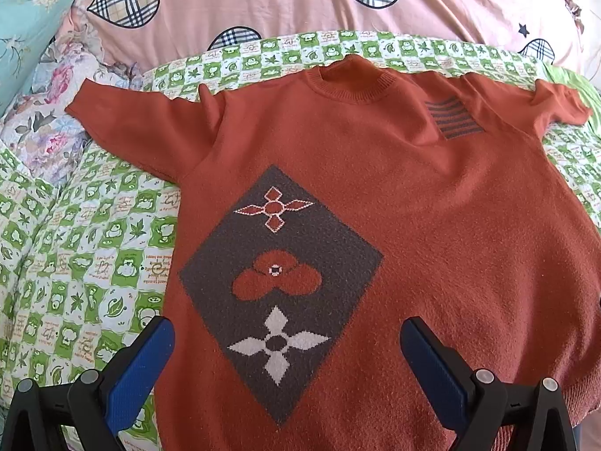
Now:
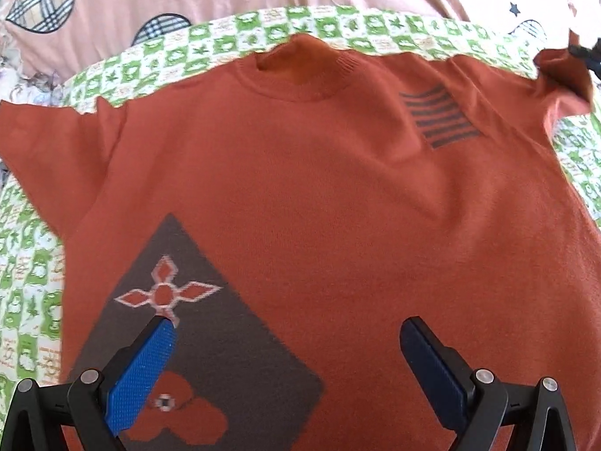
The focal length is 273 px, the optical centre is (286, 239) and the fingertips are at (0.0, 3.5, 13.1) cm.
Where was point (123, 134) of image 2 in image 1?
[225, 114]
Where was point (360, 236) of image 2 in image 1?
[400, 183]
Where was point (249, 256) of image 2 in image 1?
[331, 188]
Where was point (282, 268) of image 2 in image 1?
[353, 195]
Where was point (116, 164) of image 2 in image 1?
[223, 133]
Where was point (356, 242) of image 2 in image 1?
[398, 185]
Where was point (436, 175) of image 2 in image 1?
[448, 154]
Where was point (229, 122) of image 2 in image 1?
[307, 114]
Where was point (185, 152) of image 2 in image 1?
[278, 130]
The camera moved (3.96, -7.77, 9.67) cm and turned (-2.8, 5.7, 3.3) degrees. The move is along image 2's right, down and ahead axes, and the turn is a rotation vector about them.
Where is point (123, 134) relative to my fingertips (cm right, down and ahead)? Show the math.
In image 1: (225, 114)
Lens distortion: too large to triangulate
Estimated depth ≈ 22.6 cm
Right of the camera ≈ -16.5 cm
Down from the camera ≈ -10.7 cm
Offset = (right, down, depth) - fingertips = (-16.5, -10.7, 22.6) - (0.0, 3.5, 13.1) = (-16.5, -14.2, 9.5) cm
Between the fingers? no
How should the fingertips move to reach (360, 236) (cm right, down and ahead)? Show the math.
In image 1: (400, 183)
Lens distortion: too large to triangulate
Estimated depth ≈ 17.4 cm
Right of the camera = (x - centre x) * depth / focal length = (360 - 286) * 17.4 / 273 = 4.7 cm
Down from the camera = (y - centre y) * depth / focal length = (236 - 239) * 17.4 / 273 = -0.2 cm
Offset = (right, down, depth) - fingertips = (4.7, -0.2, 17.4) - (0.0, 3.5, 13.1) = (4.7, -3.7, 4.3) cm
Between the fingers? no
